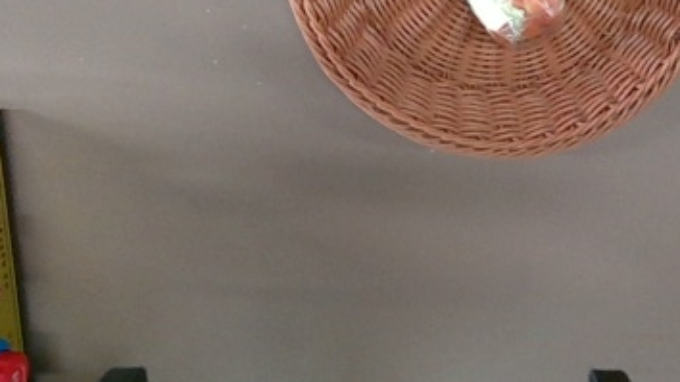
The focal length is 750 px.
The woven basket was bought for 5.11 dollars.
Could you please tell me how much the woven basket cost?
The woven basket cost 5.11 dollars.
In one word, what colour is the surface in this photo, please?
Grey
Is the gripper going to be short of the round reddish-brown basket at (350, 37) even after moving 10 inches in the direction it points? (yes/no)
yes
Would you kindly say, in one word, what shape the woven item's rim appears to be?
Round
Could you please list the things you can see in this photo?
I can see a round woven basket with a shiny wrapped item in it, a yellow ruler-like strip, a small red and blue object, and two dark tips at the bottom edge.
